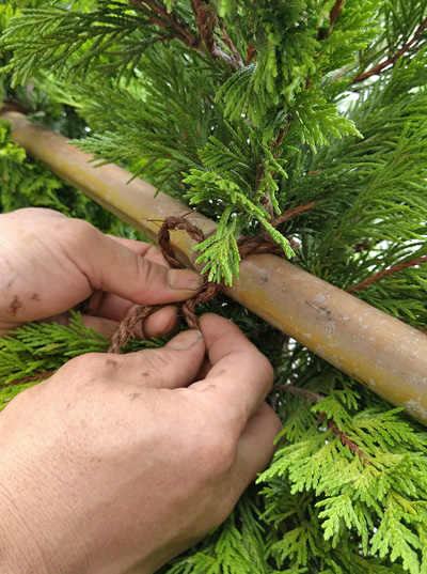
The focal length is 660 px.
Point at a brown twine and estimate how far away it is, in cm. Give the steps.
Pixel: (173, 263)
Edges: (109, 351), (258, 235)
Apparent span = √((258 − 109)² + (351 − 235)²) = 189 px
Actual span ≈ 8.5 cm
Depth = focal length × actual span / apparent span = 660 × 8.5 / 189 = 29.7 cm
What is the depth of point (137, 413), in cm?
26.0
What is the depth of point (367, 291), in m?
0.295
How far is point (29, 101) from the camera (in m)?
0.408
